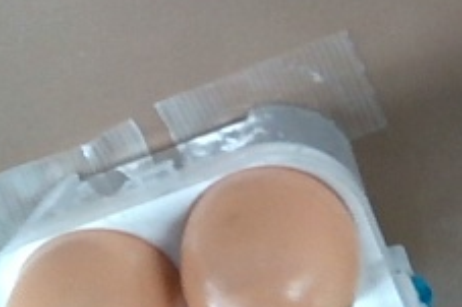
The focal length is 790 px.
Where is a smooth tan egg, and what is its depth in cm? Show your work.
Position in the image: (271, 240)
Opposite edges: (182, 266), (359, 266)
Size in pixels = 359 - 182 = 177 px
Actual size ≈ 4.0 cm
Distance = focal length · actual size / size in pixels = 790 · 4.0 / 177 = 17.9 cm
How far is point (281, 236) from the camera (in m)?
0.172
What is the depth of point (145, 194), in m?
0.192
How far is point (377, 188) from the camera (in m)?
0.224
